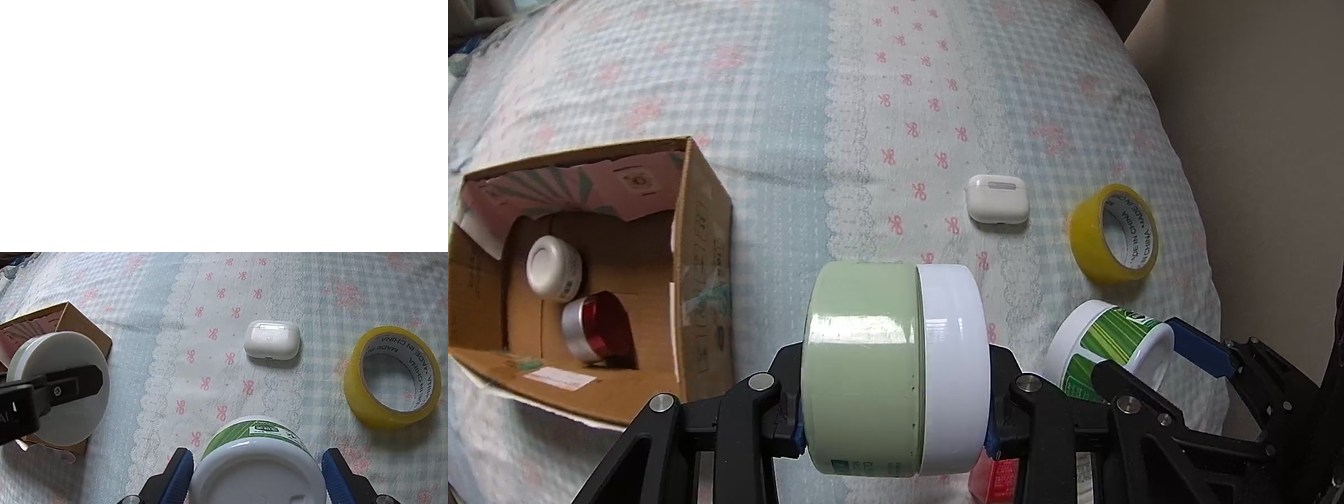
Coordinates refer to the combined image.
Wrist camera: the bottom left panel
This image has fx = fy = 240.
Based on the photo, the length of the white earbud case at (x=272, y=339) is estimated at 6 centimetres.
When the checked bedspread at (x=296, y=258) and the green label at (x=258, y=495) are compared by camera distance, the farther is the checked bedspread.
